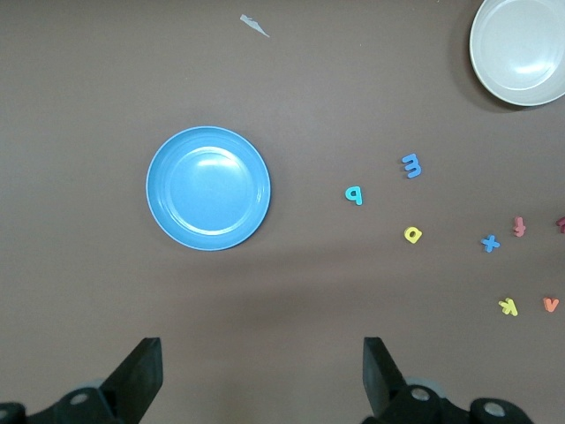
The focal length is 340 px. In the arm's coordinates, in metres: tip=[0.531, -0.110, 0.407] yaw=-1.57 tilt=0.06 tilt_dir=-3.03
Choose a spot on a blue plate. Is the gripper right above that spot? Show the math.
Blue plate: pixel (208, 183)
Where the gripper would land: (277, 217)
Offset right in the image ≈ -0.111 m
Offset up in the image ≈ 0.059 m
Image right, in the arm's axes = (cos(yaw), sin(yaw)) = (cos(-1.57), sin(-1.57)) = (0.001, -1.000)
Image up, in the arm's axes = (-sin(yaw), cos(yaw)) = (1.000, 0.001)
Move = offset right · image right + offset up · image up = -0.111 · (0.001, -1.000) + 0.059 · (1.000, 0.001) = (0.059, 0.111) m
Goal = tip + move = (0.531, -0.110) + (0.059, 0.111) = (0.590, 0.001) m
Length of the move = √(0.059² + 0.111²) = 0.126 m
Lined up (within 0.02 m)? 0.126 ≥ 0.02, so no
